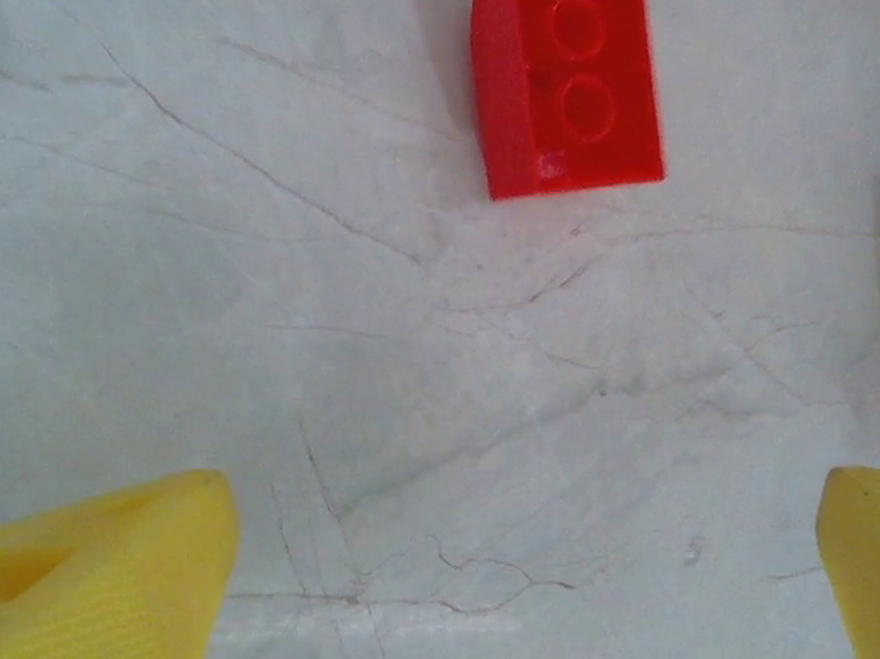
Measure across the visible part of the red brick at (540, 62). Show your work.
True size ≈ 3.6 cm
Opposite edges: (471, 70), (650, 51)
Apparent size = √((650 − 471)² + (70 − 51)²) = 180 px
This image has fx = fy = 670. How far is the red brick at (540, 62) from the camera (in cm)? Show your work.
Depth = focal length × true size ÷ apparent size = 670 × 3.6 ÷ 180 = 13.4 cm
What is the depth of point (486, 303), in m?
0.143
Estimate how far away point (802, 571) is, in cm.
19.1
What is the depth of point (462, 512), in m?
0.140
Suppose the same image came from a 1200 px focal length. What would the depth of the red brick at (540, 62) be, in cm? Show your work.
Depth = focal length × true size ÷ apparent size = 1200 × 3.6 ÷ 180 = 24.0 cm
